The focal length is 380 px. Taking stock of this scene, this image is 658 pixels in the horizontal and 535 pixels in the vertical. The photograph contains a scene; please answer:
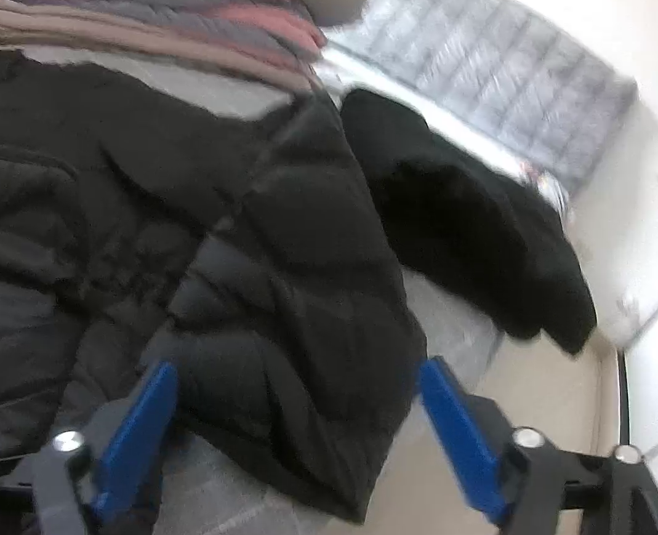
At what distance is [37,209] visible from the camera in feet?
0.53

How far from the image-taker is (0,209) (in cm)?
14.6

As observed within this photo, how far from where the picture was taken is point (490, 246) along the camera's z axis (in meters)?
0.33

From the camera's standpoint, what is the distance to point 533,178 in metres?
1.28

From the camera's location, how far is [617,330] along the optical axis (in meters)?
1.36

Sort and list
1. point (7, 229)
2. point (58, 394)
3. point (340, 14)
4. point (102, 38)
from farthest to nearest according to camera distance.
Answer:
1. point (340, 14)
2. point (102, 38)
3. point (7, 229)
4. point (58, 394)

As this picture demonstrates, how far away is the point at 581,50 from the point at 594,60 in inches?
3.01

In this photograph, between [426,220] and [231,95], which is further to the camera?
[231,95]

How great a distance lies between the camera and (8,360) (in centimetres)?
10.0

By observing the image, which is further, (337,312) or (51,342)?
(337,312)

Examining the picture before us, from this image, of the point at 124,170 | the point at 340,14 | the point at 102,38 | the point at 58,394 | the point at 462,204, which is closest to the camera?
the point at 58,394

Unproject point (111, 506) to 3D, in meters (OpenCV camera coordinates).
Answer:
(-0.044, 0.050, 0.058)

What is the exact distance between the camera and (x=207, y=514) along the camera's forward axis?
11.4 centimetres

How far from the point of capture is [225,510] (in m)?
0.12

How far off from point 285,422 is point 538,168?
1627 millimetres

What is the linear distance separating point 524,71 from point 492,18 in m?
0.30

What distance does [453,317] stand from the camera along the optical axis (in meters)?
0.36

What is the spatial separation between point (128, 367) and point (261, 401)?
0.06 m

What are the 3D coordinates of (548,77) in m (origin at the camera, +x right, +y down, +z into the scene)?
(0.997, -0.839, 1.342)

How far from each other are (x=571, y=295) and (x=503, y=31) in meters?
1.64

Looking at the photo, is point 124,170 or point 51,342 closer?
point 51,342

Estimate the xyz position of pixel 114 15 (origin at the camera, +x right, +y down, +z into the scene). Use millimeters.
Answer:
(-387, -472, 507)

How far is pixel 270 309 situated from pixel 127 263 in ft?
0.28
